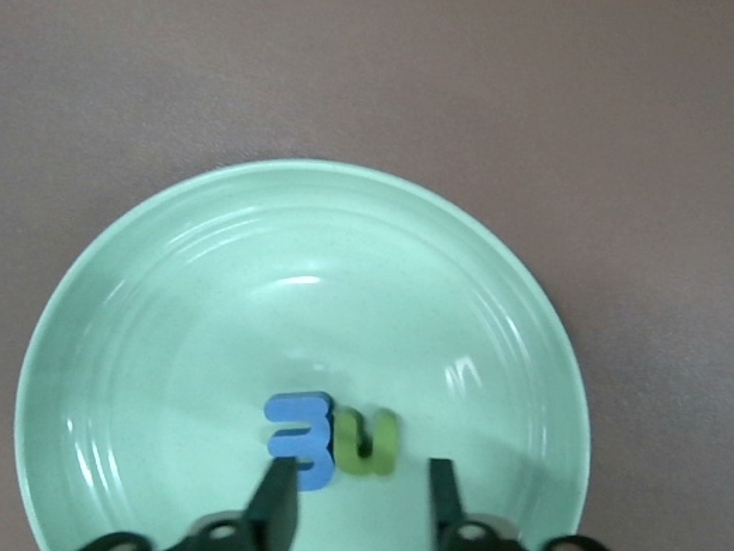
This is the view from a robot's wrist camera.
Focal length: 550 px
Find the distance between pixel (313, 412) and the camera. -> 20.2 cm
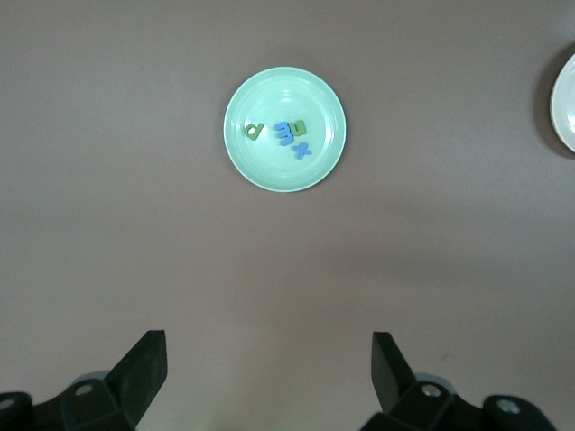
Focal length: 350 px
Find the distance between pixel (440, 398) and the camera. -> 9.9 cm
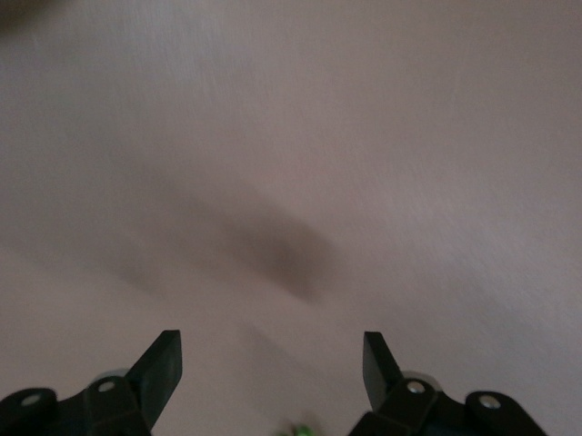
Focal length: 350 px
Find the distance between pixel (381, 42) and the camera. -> 17.4 cm
